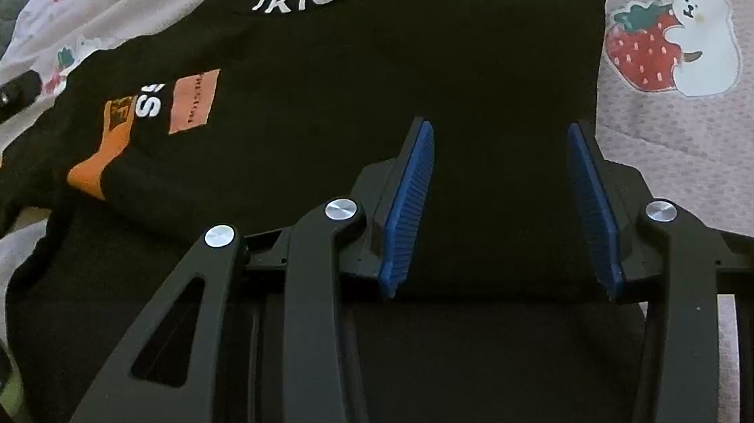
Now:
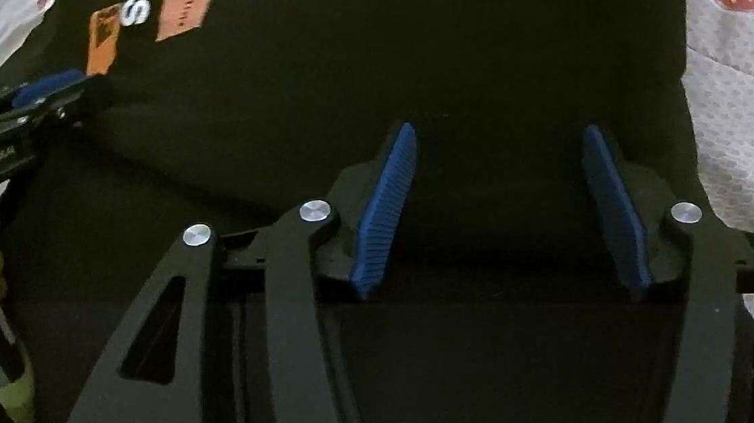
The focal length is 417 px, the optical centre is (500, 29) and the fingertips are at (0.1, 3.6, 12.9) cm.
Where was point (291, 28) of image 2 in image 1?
[284, 128]
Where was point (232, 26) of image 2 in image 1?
[234, 125]
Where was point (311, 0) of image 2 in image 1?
[298, 104]
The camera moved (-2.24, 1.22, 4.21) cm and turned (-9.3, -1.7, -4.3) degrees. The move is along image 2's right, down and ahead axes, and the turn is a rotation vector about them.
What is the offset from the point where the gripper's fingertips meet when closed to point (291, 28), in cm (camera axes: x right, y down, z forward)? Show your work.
Same point in image 1: (284, 128)
Lens distortion: too large to triangulate
Depth ~ 16.3 cm
Right of the camera ~ -9.0 cm
Down from the camera ~ 0.0 cm
Offset = (right, down, depth) - fingertips = (-9.0, 0.0, 16.3) - (0.1, 3.6, 12.9) = (-9.1, -3.6, 3.4) cm
Between the fingers? no
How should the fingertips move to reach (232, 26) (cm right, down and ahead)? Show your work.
Same point in image 1: (234, 125)
Lens distortion: too large to triangulate
Depth ~ 16.8 cm
Right of the camera ~ -12.7 cm
Down from the camera ~ -0.1 cm
Offset = (right, down, depth) - fingertips = (-12.7, -0.1, 16.8) - (0.1, 3.6, 12.9) = (-12.8, -3.7, 3.9) cm
Between the fingers? no
